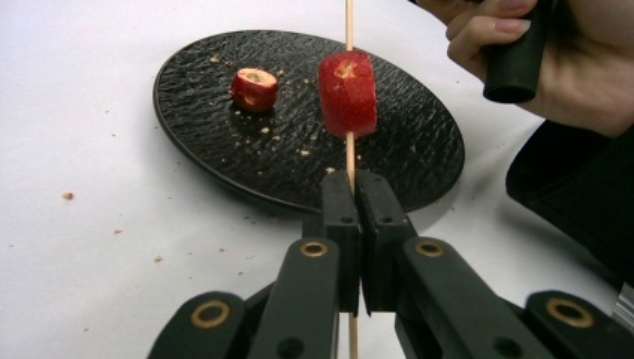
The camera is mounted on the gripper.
(1) What distance is the round black textured plate located at 417,141 from the camera at?
Solution: Approximately 22.9 centimeters.
(2) What distance is the red-skinned fruit chunk located at 347,93 from the camera at?
Solution: Approximately 10.0 centimeters.
(3) What distance is pixel 247,264 from the camera at?
Solution: Approximately 14.9 centimeters.
(4) What distance is pixel 446,189 from the camera at?
Solution: Approximately 18.5 centimeters.
(5) What distance is pixel 219,21 from the camera at?
Solution: Approximately 32.6 centimeters.
(6) What distance is pixel 56,153 from the camera at?
Solution: Approximately 16.9 centimeters.
(7) Between pixel 561,249 and pixel 201,228, which is nearer the lens?
Solution: Pixel 201,228.
